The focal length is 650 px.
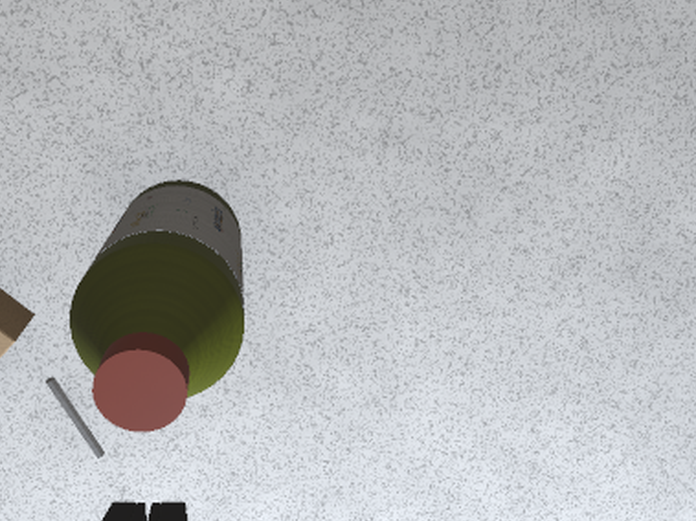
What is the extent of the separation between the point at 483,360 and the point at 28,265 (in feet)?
0.906

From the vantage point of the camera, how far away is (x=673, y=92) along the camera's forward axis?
14.76 inches

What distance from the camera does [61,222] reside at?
34.0 cm

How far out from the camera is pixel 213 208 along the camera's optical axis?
31.5 centimetres

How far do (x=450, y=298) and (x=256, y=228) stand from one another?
12.3 cm

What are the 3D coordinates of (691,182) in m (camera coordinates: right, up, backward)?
(0.191, 0.043, -0.394)

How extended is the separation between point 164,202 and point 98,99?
0.250 ft

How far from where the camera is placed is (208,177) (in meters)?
0.346

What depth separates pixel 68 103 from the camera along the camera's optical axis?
0.322 metres

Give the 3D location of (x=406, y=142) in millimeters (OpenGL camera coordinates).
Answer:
(31, 63, -359)

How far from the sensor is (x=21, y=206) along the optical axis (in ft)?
1.095

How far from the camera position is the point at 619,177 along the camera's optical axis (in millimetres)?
386

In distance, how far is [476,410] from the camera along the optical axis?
0.421 meters

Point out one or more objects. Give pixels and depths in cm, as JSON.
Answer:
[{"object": "bottle", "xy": [162, 305], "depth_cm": 21.8}]
